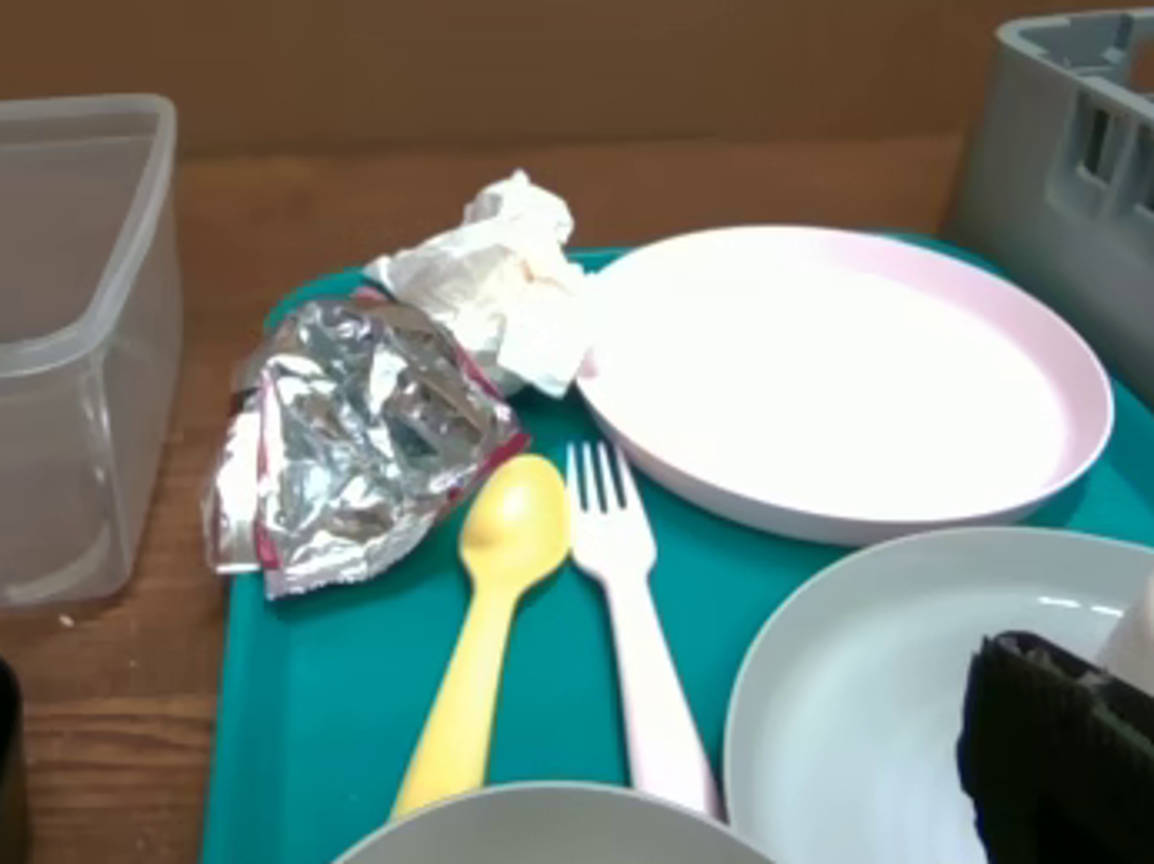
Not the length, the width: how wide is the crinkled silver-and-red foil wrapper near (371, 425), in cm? roughly 9.6 cm
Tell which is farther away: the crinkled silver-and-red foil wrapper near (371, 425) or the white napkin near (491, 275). the white napkin
